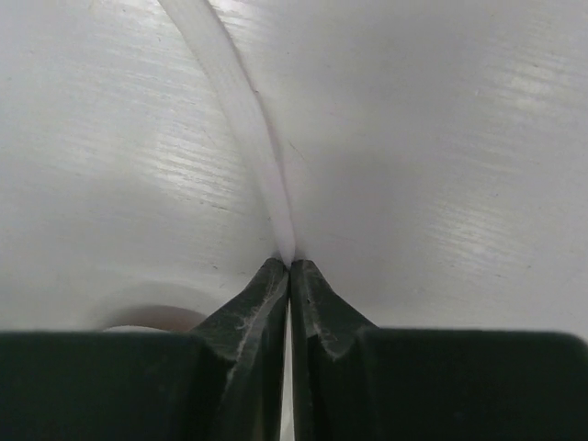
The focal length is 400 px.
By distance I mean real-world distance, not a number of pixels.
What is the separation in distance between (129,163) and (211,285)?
53 mm

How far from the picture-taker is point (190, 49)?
0.382 ft

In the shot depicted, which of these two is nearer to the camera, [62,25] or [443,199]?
[62,25]

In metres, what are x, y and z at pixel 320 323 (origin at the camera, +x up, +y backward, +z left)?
(-0.023, -0.086, -0.006)

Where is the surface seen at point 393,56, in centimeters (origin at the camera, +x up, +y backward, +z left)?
(4.9, -11.7, -3.0)

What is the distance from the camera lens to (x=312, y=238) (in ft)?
0.47

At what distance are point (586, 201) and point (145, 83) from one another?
15.2 centimetres

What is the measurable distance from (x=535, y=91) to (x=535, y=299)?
81mm

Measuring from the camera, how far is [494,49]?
11.6cm

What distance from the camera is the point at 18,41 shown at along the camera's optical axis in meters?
0.12

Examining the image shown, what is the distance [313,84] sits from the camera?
12.0 centimetres

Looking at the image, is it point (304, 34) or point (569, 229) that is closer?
point (304, 34)

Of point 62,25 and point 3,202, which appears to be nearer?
point 62,25

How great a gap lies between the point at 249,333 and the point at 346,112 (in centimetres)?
7.6

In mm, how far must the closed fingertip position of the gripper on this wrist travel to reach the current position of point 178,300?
45

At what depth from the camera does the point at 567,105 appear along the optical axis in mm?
122

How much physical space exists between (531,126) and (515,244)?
0.04m

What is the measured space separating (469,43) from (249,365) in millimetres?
109

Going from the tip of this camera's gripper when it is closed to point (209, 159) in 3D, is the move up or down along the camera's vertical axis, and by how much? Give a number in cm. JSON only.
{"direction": "up", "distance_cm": 3.8}

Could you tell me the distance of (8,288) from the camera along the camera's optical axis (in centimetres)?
15.2

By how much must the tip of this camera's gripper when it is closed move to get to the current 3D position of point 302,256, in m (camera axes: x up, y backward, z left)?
(0.004, 0.004, -0.005)

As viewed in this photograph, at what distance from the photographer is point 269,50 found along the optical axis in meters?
0.12

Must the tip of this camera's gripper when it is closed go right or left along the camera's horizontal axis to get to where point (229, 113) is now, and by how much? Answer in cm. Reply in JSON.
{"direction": "left", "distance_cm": 1.8}

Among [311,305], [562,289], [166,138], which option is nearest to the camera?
[311,305]

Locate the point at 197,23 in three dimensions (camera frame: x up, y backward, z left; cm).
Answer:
(5.7, -11.3, 2.8)

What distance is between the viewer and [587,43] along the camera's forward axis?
11.5cm

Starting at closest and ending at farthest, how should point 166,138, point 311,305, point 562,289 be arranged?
point 311,305
point 166,138
point 562,289
